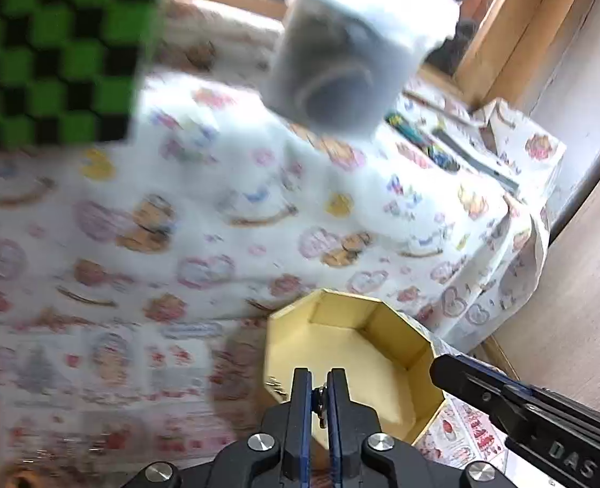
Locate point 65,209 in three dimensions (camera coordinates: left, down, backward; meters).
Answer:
(0.115, -0.021, -0.132)

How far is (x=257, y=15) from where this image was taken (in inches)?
8.19

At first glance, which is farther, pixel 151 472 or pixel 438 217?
pixel 438 217

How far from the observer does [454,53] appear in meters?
0.336

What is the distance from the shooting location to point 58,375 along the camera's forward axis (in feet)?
0.495

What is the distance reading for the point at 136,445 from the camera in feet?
0.466

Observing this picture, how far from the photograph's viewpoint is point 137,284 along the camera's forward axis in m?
0.182

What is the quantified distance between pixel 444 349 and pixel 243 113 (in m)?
0.298

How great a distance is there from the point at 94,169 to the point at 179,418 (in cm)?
14.4

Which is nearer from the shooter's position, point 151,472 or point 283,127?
point 151,472

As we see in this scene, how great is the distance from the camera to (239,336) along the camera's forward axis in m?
0.226

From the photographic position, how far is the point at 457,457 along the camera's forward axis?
200mm

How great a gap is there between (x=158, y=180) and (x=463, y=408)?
0.305m

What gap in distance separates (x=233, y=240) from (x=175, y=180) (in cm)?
5.3

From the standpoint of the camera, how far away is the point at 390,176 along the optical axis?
0.184m

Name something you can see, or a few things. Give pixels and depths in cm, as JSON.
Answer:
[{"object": "yellow box", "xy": [353, 358], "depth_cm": 23.8}]

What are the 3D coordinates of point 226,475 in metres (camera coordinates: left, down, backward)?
(0.017, 0.051, -0.059)
